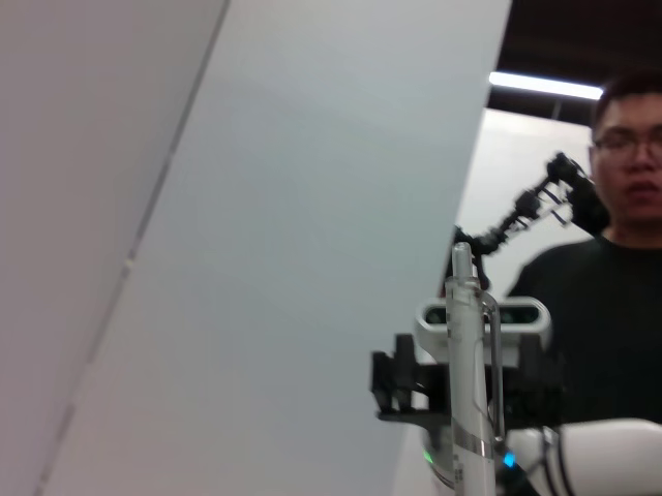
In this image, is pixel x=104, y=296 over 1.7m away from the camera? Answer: no
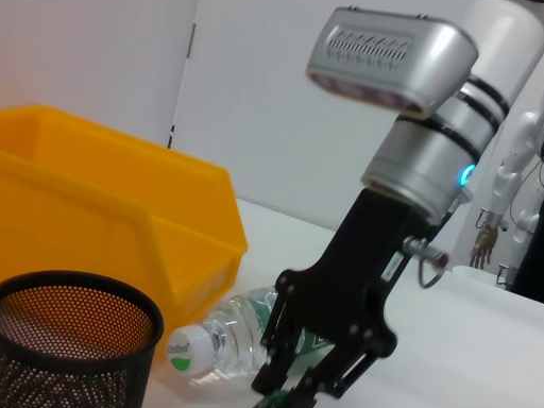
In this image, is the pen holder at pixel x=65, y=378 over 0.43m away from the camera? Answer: no
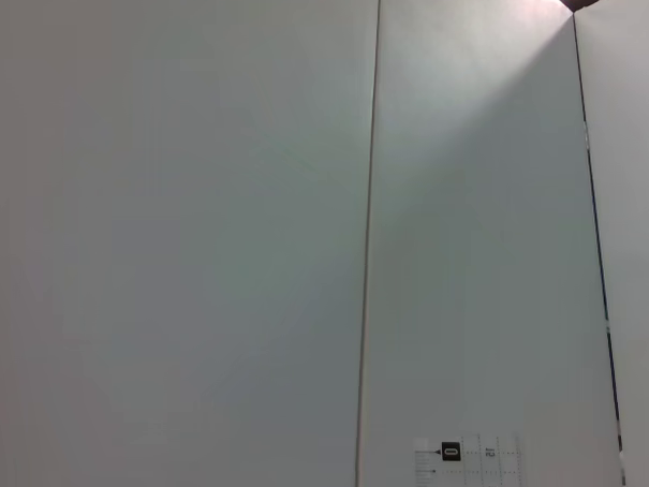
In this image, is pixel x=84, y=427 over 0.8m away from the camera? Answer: no
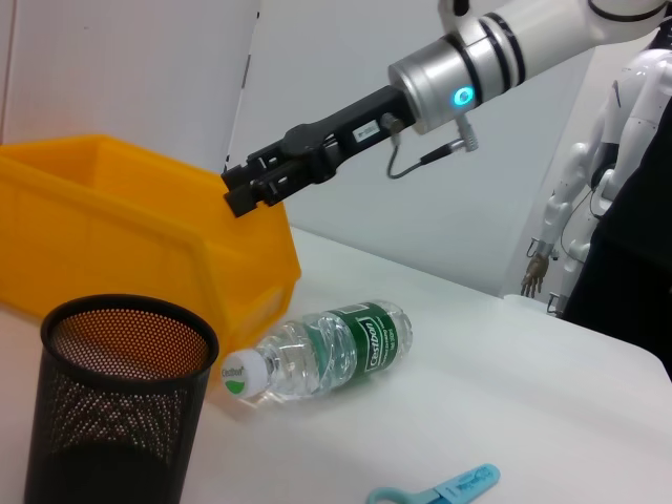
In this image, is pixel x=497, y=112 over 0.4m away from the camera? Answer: yes
